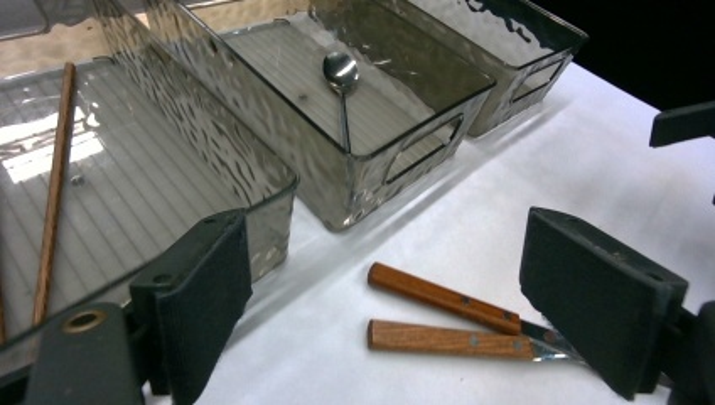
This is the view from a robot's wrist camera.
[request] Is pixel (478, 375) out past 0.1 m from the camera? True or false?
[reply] true
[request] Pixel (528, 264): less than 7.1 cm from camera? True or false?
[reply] false
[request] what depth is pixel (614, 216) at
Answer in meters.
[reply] Maybe 0.323 m.
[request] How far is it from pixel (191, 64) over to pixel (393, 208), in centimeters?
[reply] Straight line: 19.6 cm.
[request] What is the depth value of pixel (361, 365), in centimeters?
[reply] It's 20.4 cm away.
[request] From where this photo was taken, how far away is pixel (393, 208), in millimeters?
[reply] Somewhere near 278 mm.
